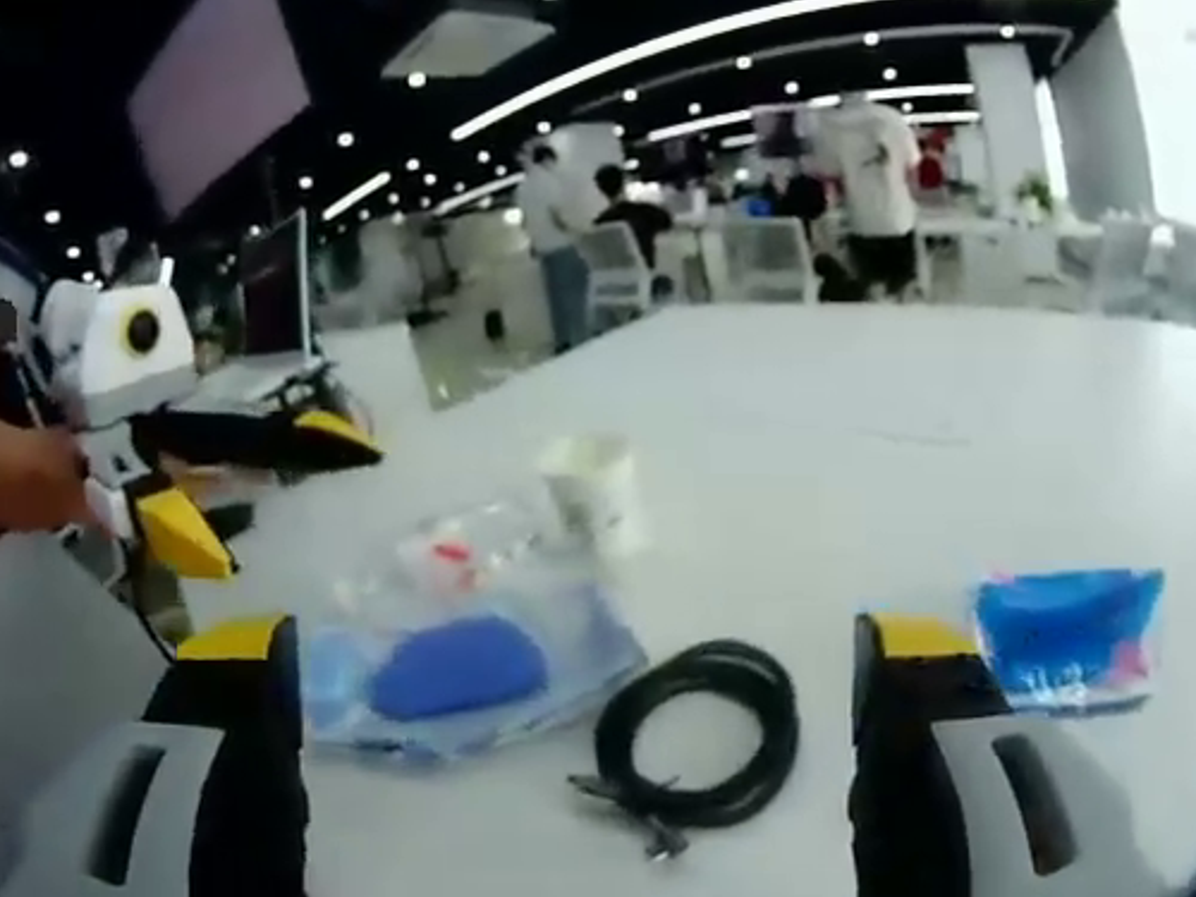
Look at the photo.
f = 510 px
the white paper cup length estimate	0.093 m
the white paper cup width across	0.061 m
the white paper cup z-depth	0.350 m
